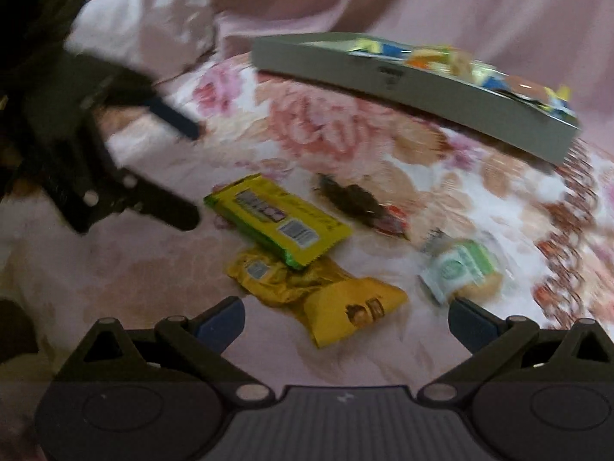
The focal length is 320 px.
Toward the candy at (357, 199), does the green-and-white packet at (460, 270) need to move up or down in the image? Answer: up
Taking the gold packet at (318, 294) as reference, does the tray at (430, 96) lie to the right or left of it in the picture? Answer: right
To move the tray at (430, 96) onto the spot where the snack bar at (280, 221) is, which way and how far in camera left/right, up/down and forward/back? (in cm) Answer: left 11.6 cm, down 10.4 cm and back 2.6 cm
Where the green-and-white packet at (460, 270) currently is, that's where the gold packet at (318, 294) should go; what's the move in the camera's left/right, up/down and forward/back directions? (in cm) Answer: right 8.7 cm, up 0.9 cm and forward 1.7 cm
